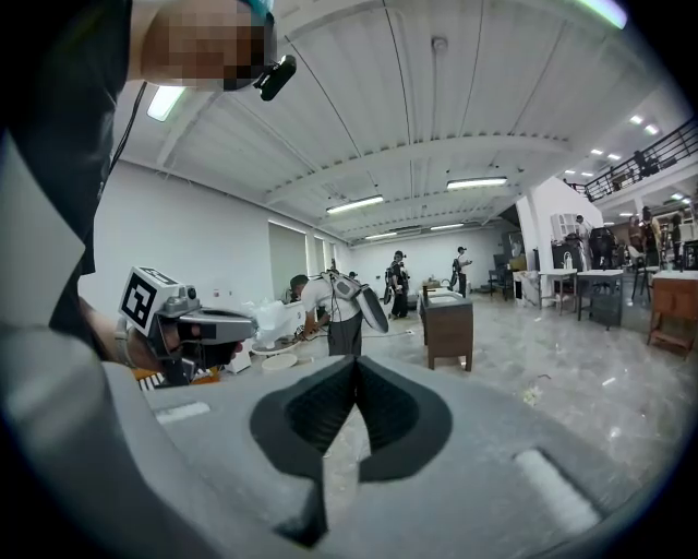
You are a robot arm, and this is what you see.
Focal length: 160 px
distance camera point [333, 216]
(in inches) 169.5 in
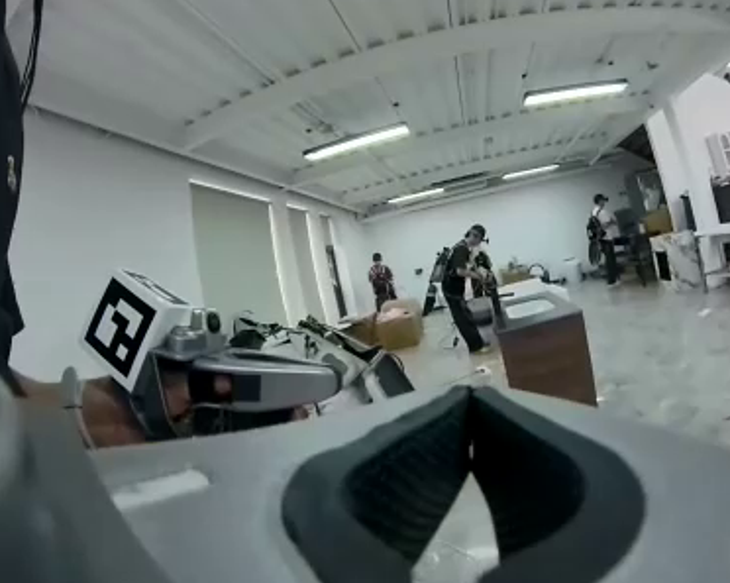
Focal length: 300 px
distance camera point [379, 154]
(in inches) 150.5 in
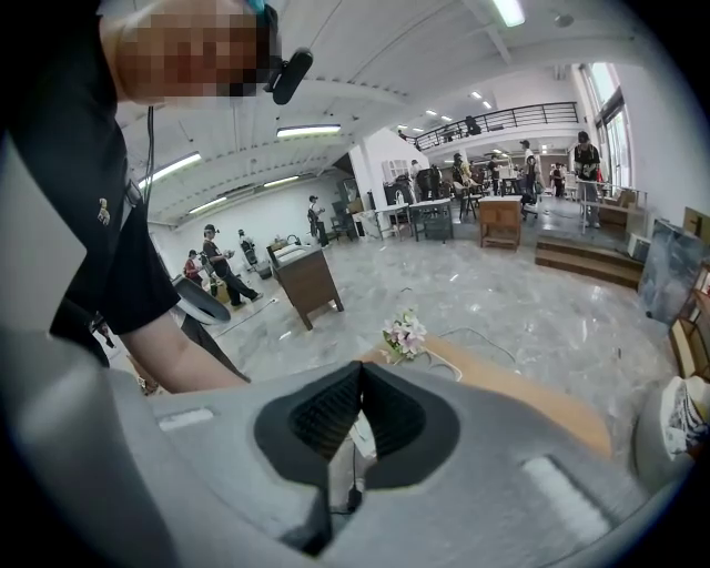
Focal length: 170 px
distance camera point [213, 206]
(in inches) 160.2 in
